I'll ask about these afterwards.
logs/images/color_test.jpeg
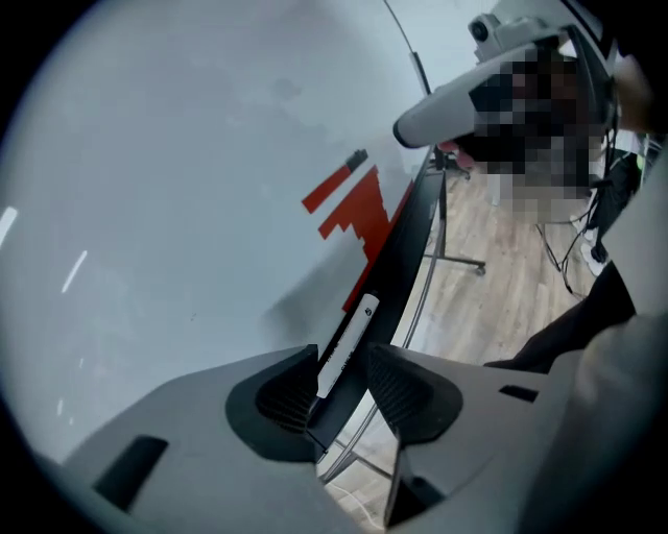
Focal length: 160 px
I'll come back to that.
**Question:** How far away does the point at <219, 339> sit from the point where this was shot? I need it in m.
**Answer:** Maybe 0.078 m.

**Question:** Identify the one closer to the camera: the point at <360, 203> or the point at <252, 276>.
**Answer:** The nearer one is the point at <252, 276>.

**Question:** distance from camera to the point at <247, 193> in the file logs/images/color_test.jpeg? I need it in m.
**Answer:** About 0.079 m from the camera.

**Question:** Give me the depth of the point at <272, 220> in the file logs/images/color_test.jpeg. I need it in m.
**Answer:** Roughly 0.094 m.

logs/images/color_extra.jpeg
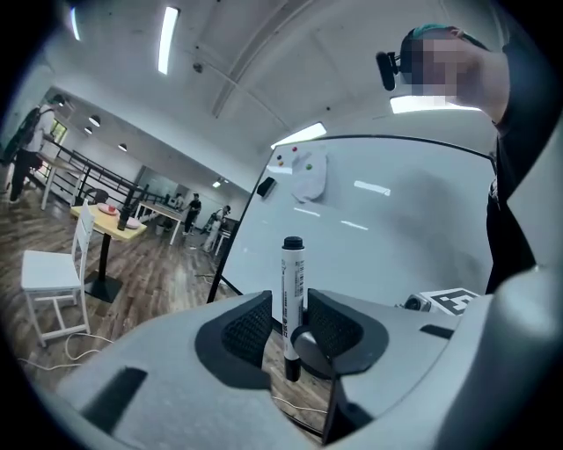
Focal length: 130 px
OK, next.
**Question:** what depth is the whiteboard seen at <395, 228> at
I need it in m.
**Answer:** Roughly 0.360 m.

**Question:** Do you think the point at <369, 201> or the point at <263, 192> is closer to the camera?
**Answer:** The point at <369, 201> is in front.

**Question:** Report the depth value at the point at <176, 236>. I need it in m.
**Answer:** That's 3.497 m.

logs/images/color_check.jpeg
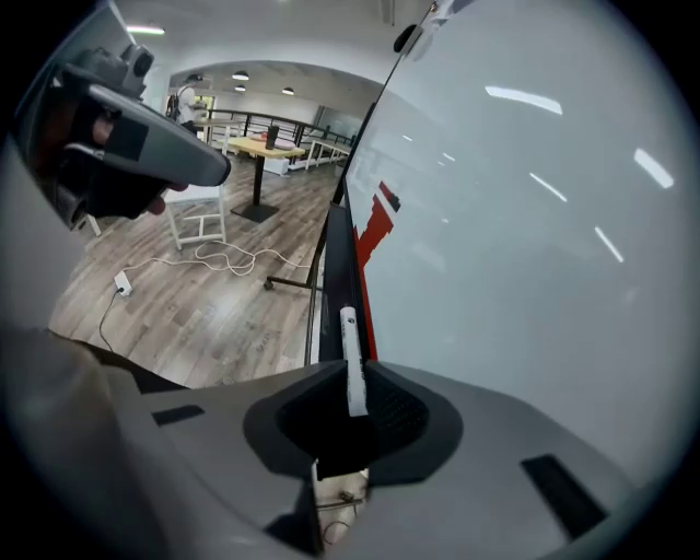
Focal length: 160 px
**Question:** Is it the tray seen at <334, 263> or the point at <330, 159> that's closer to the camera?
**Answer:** The tray seen at <334, 263> is in front.

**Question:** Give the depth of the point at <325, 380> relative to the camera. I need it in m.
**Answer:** Approximately 0.084 m.

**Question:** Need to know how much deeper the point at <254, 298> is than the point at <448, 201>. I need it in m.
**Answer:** Close to 0.900 m.

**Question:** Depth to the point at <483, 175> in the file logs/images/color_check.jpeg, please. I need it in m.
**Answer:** About 0.084 m from the camera.

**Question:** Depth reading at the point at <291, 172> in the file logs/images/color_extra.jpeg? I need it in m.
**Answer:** 0.669 m, roughly.

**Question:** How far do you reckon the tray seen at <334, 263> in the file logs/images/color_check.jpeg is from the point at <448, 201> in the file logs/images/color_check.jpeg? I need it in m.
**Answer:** My estimate is 0.172 m.

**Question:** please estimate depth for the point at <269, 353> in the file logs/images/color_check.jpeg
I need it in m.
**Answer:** 0.831 m, roughly.

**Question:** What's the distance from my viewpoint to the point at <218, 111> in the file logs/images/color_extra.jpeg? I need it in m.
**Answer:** Approximately 2.312 m.

